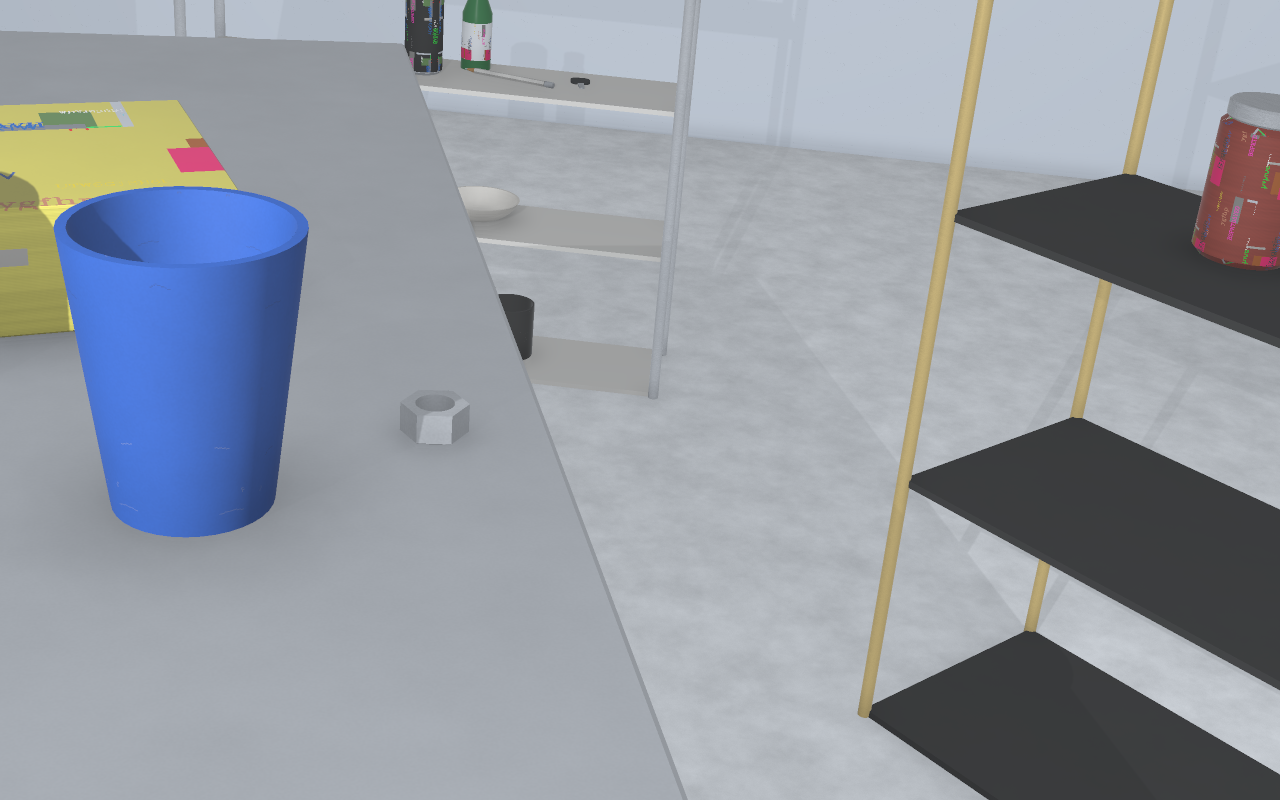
Prompt: I'm curious how long the cup is. Answer in cm.
Response: about 9.9 cm

Prompt: How far would I have to move to get from the nut at 434,417 to the cup at 186,347 in a straight line, in cm?
Response: about 10.7 cm

Prompt: What's the cup's width, in cm?
Response: about 5.6 cm

Prompt: From the camera's point of view, which is nearer: the cup or the nut?
Response: the cup

Prompt: Is the width of the nut above 4.3 cm?
Response: no

